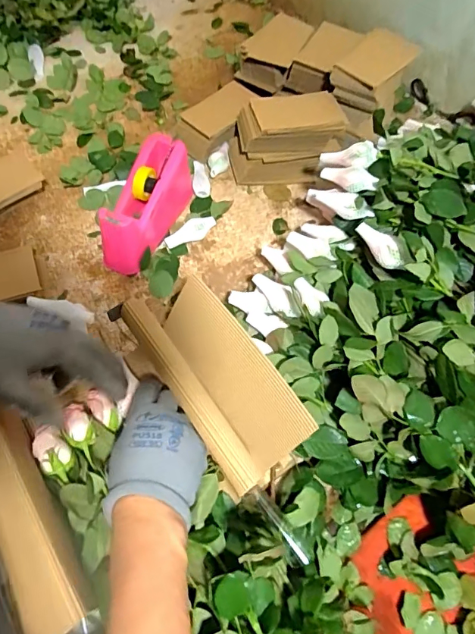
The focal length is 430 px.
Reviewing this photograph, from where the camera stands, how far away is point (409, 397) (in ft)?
1.622

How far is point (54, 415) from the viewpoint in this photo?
38.1 centimetres

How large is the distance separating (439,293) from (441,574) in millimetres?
309

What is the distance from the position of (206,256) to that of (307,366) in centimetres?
25.0

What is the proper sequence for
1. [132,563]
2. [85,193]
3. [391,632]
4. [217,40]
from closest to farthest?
[132,563]
[391,632]
[85,193]
[217,40]

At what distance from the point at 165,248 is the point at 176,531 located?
1.370ft

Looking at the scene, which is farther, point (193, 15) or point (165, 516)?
point (193, 15)

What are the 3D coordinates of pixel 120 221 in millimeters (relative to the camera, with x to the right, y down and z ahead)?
(-159, -132, 568)

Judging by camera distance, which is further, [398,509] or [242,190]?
[242,190]

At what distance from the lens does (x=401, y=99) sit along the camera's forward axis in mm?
859

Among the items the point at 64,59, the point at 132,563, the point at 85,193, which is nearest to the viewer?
the point at 132,563

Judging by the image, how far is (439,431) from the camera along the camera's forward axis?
19.20 inches

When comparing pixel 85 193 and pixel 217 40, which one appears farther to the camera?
pixel 217 40

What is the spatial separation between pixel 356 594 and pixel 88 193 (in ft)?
2.145

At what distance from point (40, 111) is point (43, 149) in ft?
0.330

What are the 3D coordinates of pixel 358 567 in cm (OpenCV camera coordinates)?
(13.4, 27.4, 52.3)

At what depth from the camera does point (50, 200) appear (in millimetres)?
702

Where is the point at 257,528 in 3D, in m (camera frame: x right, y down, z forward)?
(0.018, 0.201, 0.445)

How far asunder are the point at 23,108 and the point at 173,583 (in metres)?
0.824

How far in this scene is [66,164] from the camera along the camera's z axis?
731mm

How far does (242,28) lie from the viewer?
91.5 centimetres

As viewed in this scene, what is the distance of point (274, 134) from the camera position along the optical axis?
2.144 ft

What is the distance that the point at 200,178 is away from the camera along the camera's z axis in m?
0.710
